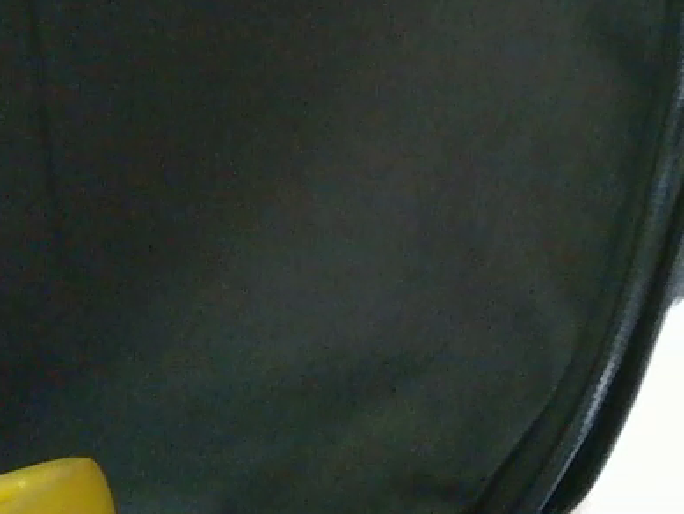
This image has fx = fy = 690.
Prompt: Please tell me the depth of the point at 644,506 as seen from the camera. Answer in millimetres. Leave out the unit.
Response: 202

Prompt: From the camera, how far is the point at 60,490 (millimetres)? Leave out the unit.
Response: 90

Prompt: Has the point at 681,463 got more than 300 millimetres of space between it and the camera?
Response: no

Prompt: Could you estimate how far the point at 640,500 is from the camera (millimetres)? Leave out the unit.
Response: 202

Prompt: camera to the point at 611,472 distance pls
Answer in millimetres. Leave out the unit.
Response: 202

